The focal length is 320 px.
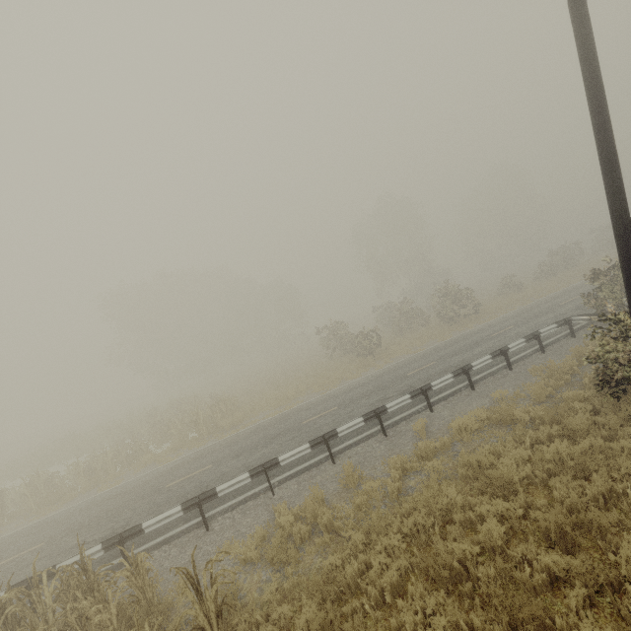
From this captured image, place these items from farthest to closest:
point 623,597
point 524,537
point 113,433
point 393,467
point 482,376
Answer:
point 113,433 → point 482,376 → point 393,467 → point 524,537 → point 623,597

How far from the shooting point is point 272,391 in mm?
23250

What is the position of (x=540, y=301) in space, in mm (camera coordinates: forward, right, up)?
(22875, 16334, 1037)

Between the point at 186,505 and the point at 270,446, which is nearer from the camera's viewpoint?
the point at 186,505

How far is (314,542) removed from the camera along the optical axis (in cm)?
700

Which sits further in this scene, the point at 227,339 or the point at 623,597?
the point at 227,339

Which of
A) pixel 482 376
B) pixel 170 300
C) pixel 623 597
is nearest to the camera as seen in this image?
pixel 623 597

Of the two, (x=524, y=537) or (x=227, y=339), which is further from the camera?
(x=227, y=339)

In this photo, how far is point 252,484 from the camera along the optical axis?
1023 centimetres

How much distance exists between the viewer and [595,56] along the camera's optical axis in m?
5.33

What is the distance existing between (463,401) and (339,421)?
188 inches

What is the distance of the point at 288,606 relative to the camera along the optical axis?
5.46 m

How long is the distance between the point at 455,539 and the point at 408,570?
131 cm

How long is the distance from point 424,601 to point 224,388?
1265 inches

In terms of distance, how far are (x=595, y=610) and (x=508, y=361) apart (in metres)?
9.50

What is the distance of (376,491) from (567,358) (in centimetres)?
868

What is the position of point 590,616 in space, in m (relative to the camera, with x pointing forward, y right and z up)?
(3.71, 3.22, -3.54)

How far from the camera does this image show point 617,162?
5.53m

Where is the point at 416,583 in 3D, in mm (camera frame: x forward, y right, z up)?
(4910, 1573, -4166)
